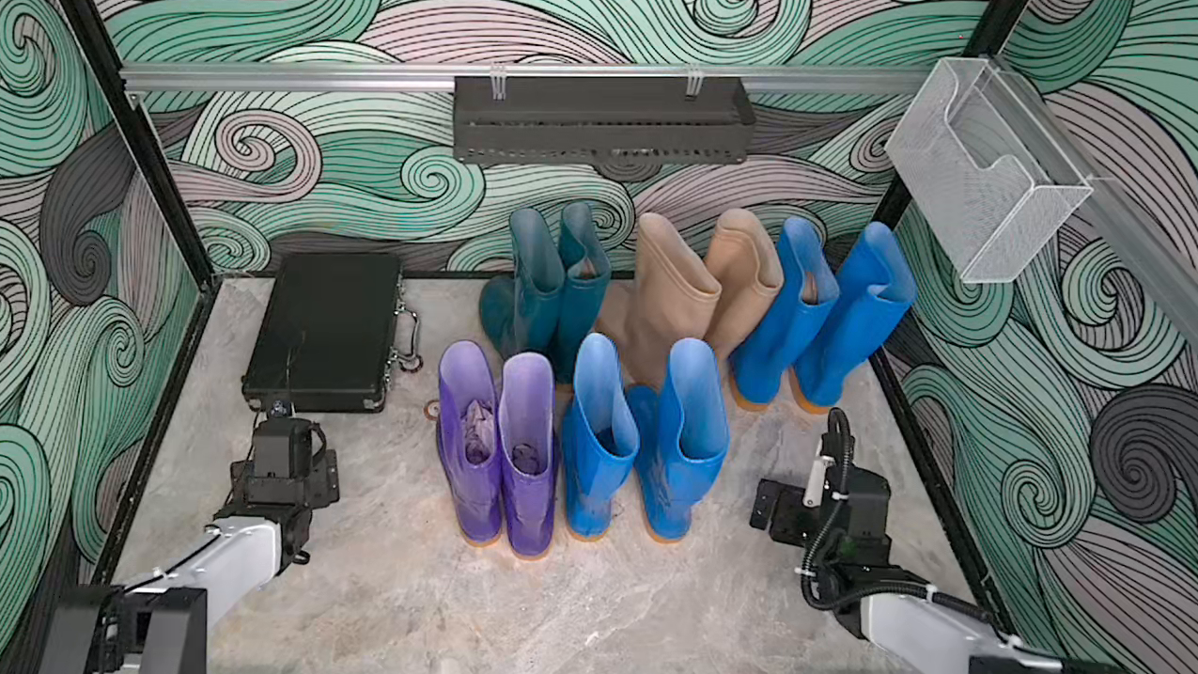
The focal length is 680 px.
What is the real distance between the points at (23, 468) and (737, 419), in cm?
96.0
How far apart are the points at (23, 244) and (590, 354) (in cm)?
68.6
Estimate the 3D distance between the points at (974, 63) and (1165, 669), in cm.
73.3
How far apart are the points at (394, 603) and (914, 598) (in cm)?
57.3
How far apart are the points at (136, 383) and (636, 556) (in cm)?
79.3
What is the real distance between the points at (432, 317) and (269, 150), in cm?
37.5
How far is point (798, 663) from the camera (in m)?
0.82
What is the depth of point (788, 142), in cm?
108.3
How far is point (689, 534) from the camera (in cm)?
91.5
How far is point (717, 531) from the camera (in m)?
0.93
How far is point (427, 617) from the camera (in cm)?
85.8
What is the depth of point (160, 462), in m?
1.00
